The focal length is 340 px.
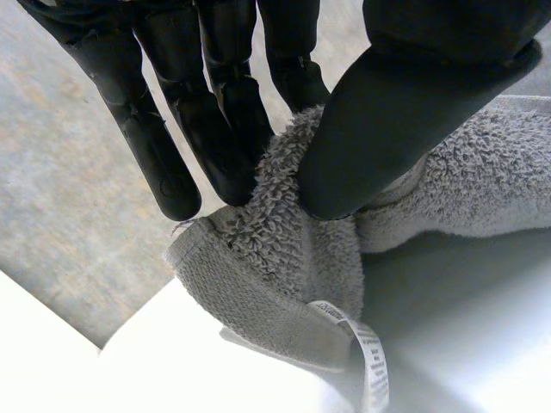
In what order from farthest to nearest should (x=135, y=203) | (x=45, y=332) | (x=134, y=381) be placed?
1. (x=135, y=203)
2. (x=45, y=332)
3. (x=134, y=381)

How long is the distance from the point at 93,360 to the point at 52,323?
0.102 metres

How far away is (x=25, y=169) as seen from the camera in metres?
0.620

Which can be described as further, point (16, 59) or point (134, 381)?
point (16, 59)

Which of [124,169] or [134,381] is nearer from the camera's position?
[134,381]

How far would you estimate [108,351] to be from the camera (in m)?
0.644

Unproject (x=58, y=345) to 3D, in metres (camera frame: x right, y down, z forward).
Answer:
(-0.381, 0.239, 0.587)

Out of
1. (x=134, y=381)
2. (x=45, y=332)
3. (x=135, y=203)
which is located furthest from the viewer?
(x=135, y=203)

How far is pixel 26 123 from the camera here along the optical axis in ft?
2.006

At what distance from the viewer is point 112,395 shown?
1.647 feet

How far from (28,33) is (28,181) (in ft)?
0.860

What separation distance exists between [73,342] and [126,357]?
0.136 meters

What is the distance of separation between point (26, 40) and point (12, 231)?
13.72 inches

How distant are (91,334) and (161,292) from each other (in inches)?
6.32

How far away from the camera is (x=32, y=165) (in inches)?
24.52

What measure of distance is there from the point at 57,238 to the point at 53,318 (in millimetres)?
153

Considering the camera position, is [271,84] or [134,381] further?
[271,84]

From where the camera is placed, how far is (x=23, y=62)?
0.599 meters

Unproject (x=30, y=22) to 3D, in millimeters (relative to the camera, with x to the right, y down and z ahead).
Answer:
(-437, -333, 597)

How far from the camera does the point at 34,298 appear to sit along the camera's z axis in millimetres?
645

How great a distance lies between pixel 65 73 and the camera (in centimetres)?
62.2

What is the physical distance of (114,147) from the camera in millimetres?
665

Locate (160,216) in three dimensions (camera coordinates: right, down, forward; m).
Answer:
(-0.244, 0.015, 0.711)
